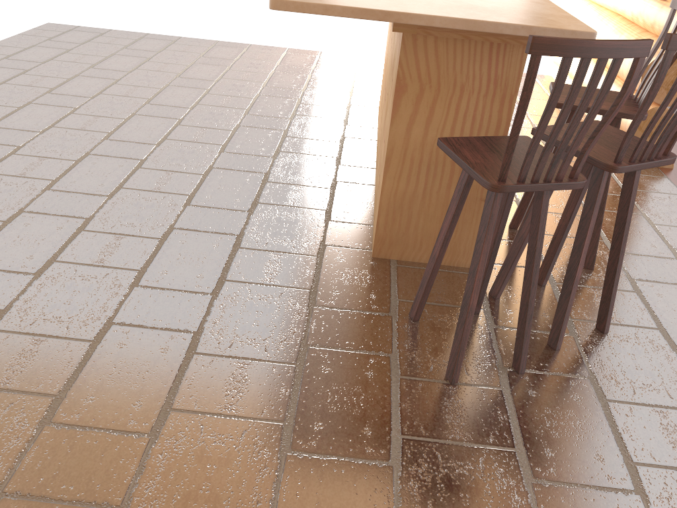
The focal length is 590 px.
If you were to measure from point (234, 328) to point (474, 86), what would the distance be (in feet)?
4.84

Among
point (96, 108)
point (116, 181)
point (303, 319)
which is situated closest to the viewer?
point (303, 319)

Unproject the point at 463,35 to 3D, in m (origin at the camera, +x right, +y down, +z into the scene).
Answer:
(0.50, -0.87, 2.33)

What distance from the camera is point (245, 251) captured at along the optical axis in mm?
3009

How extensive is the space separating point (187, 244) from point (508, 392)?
1715mm

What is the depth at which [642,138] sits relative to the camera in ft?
6.85

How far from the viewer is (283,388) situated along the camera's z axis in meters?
2.21

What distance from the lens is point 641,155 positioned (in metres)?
2.16

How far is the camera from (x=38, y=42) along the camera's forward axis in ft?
20.0

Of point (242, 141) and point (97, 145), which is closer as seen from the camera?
point (97, 145)

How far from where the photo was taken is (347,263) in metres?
2.99

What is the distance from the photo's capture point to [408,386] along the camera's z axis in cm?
228

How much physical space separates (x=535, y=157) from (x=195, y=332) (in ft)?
4.94

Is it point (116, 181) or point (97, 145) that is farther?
point (97, 145)

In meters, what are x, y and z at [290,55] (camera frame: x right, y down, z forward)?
(-0.53, -2.20, 6.52)

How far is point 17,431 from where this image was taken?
6.37 ft

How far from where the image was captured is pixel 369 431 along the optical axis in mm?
2070

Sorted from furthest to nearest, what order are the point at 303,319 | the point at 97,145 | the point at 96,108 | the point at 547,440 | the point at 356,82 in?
the point at 356,82
the point at 96,108
the point at 97,145
the point at 303,319
the point at 547,440

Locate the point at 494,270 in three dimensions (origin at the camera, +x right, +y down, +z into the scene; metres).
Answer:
(0.81, 0.09, 3.05)

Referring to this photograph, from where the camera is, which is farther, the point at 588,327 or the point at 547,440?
the point at 588,327

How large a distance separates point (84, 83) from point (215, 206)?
2.57 metres

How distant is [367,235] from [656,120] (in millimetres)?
1581

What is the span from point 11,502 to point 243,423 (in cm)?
72
